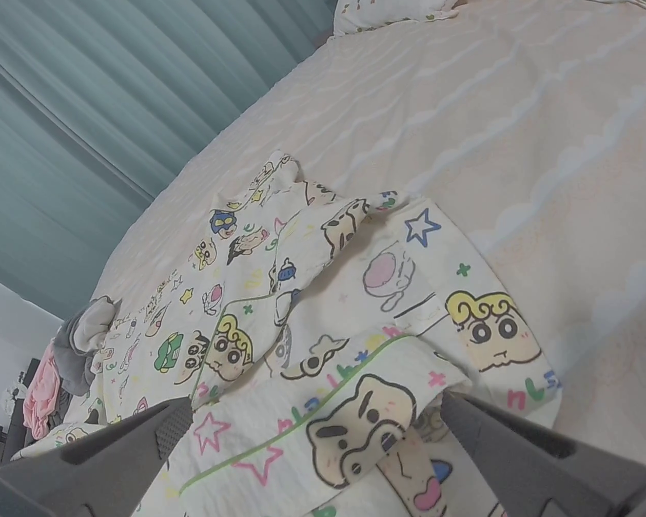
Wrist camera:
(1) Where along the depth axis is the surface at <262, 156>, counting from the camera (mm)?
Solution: Estimated at 442 mm.
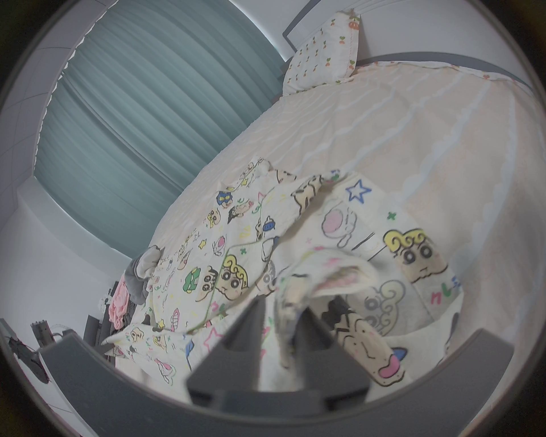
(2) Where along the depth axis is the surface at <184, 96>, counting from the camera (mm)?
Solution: Estimated at 962 mm.
